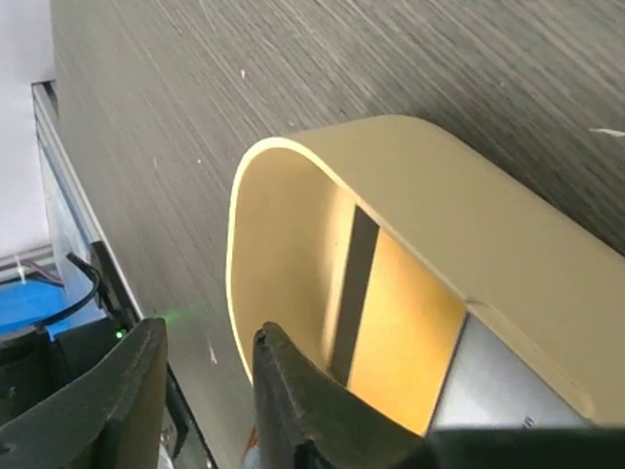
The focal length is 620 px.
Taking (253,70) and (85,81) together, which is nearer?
(253,70)

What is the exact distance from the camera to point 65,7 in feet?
1.470

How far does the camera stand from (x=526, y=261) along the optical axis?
0.120m

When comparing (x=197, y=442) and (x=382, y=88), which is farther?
(x=197, y=442)

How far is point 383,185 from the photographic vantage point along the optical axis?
0.132 m

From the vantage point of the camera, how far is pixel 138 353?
0.360 feet

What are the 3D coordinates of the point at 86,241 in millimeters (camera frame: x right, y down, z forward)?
(-225, 7, 594)

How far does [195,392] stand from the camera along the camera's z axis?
427 millimetres

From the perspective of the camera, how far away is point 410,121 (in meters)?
0.160

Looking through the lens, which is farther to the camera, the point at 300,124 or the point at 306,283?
the point at 300,124

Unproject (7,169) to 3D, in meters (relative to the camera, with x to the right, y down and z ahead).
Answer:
(-0.360, -0.077, 0.693)

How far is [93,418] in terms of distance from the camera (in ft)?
0.262

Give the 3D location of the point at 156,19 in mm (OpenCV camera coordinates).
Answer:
(-78, -107, 303)

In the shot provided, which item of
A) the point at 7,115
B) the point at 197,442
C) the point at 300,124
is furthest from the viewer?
the point at 7,115

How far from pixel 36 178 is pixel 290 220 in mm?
645

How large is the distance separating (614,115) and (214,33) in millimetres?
174

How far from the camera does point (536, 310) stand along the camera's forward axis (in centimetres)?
10.9

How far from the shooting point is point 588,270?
4.77 inches

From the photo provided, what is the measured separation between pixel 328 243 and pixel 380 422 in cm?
10.7

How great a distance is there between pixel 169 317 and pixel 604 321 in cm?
35.9

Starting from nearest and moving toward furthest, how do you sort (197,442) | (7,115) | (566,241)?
(566,241)
(197,442)
(7,115)

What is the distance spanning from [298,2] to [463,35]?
6.9 cm

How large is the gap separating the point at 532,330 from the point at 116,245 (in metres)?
0.450
